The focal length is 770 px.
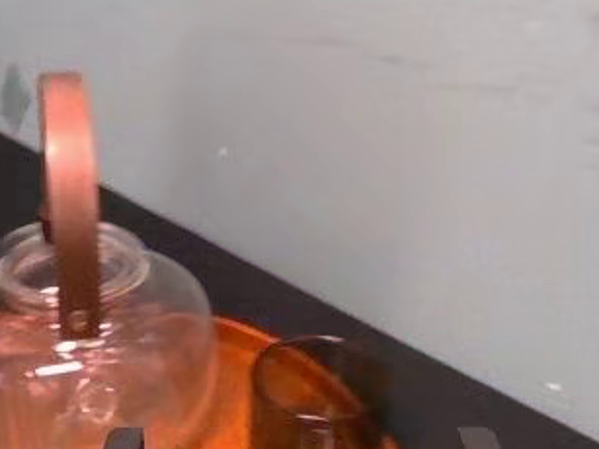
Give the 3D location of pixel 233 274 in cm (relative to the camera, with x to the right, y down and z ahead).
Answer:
(-5.1, 3.8, 58.4)

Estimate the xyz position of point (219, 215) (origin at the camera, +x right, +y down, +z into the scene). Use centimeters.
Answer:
(-6.6, -0.7, 63.3)

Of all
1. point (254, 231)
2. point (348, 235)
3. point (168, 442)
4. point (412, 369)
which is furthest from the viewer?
point (254, 231)

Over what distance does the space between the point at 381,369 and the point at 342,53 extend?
227 millimetres

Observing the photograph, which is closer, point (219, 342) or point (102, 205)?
point (219, 342)

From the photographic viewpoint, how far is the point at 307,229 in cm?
56.5

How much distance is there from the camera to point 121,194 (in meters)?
0.72

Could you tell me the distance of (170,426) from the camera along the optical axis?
1.194 ft

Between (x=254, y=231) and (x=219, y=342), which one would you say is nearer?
(x=219, y=342)

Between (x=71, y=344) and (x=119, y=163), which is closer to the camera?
(x=71, y=344)

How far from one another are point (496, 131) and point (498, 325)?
0.12 m

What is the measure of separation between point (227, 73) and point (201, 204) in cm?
11.9

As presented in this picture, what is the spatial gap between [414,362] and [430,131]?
145mm

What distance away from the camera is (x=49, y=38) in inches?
29.81

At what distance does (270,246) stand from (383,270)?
0.11 meters

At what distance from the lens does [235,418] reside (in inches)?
16.48

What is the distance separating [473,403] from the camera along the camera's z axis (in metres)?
0.45

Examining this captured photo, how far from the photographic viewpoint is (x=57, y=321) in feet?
1.13

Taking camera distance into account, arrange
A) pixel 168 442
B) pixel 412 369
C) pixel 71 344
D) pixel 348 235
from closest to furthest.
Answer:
pixel 71 344 → pixel 168 442 → pixel 412 369 → pixel 348 235

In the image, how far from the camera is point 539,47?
0.41 m

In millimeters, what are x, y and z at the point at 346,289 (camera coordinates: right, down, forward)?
(33, 47, 552)

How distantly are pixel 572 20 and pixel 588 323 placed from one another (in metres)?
0.16

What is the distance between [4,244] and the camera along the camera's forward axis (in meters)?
0.38
